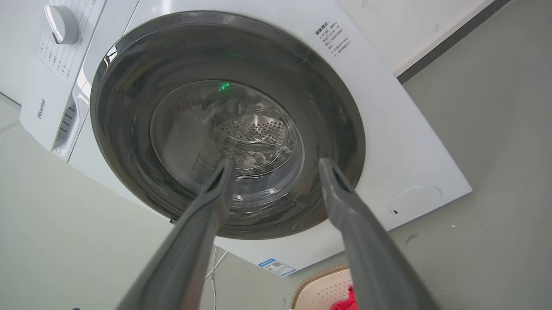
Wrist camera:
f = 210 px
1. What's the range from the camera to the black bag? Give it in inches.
This photo doesn't show any black bag.
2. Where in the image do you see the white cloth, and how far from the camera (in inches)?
I can't tell, because I don't see any white cloth.
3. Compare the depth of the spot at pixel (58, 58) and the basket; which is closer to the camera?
The spot at pixel (58, 58)
